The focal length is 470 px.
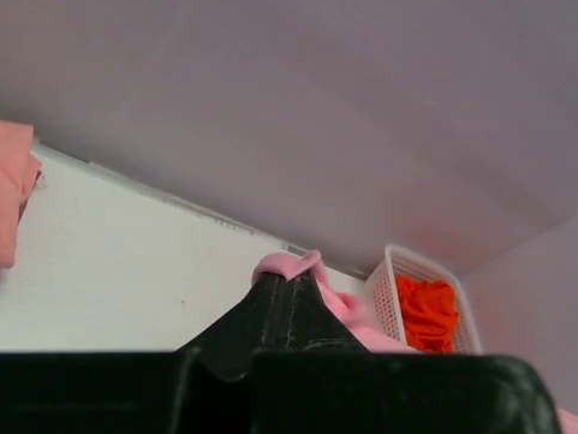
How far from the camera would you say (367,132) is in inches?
28.85

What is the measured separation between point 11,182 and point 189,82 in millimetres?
252

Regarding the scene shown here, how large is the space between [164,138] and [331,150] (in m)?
0.261

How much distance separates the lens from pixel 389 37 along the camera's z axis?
1.976 feet

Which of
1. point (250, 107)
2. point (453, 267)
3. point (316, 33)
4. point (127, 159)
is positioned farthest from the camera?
point (453, 267)

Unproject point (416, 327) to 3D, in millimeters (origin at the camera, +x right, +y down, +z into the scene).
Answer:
(263, 228, 959)

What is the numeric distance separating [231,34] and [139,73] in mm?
138

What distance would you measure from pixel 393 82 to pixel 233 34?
0.229 m

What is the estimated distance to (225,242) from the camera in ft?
2.744

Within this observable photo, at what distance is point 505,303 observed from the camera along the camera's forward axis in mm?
985

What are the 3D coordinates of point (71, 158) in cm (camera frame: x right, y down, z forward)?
(-33.3, -9.0, 73.3)

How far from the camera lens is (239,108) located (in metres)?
0.687

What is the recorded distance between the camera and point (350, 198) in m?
0.858

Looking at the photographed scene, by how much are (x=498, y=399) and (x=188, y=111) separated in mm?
694

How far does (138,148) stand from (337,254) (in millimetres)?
464

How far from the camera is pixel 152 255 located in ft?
2.384

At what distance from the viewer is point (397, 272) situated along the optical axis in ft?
3.340

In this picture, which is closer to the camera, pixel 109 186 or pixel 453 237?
pixel 109 186

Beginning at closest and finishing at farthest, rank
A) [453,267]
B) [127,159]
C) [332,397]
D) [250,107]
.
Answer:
[332,397] → [250,107] → [127,159] → [453,267]

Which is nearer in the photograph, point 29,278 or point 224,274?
point 29,278

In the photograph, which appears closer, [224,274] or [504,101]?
[504,101]

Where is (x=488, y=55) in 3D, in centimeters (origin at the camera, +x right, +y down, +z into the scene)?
(27.1, -21.9, 62.8)

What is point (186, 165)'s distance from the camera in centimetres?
77.4
